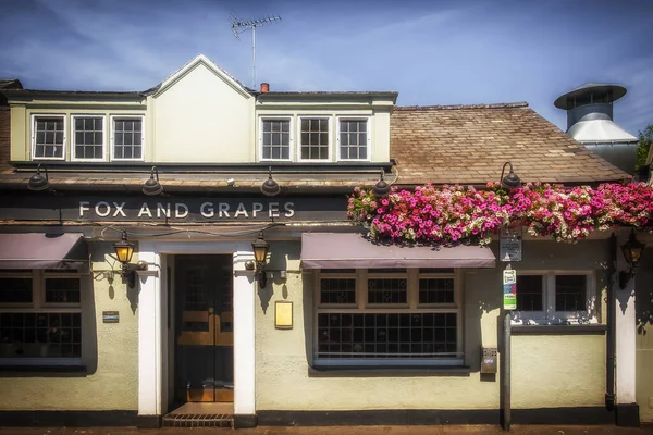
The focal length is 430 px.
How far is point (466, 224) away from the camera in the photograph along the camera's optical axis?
713cm

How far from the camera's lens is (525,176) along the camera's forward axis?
8.04 m

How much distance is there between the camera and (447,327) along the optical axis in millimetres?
7945

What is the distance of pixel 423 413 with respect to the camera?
300 inches

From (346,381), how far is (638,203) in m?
5.82

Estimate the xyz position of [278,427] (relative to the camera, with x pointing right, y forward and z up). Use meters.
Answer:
(-0.86, 7.61, -3.76)

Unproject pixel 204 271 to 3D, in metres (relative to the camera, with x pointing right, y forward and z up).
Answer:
(-2.42, 8.42, -1.06)

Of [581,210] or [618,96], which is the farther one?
[618,96]

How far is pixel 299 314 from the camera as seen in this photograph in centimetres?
774

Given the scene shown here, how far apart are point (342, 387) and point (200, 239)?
3691mm

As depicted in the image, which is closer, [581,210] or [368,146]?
[581,210]

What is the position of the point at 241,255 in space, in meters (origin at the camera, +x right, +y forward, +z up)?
(-1.54, 7.70, -0.68)

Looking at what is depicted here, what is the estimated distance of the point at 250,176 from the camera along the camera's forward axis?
8.15 m

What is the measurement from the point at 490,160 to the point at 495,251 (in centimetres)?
208

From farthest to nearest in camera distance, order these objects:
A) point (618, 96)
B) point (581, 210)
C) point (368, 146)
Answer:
point (618, 96), point (368, 146), point (581, 210)

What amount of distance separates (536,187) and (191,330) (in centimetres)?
695

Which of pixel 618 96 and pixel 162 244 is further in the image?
pixel 618 96

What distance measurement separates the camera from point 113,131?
27.0ft

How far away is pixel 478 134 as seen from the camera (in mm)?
9922

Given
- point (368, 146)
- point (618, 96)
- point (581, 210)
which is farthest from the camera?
point (618, 96)

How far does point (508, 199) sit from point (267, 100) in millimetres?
4817

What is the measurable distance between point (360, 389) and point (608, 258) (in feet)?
16.7

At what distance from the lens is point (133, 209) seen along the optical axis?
777 cm
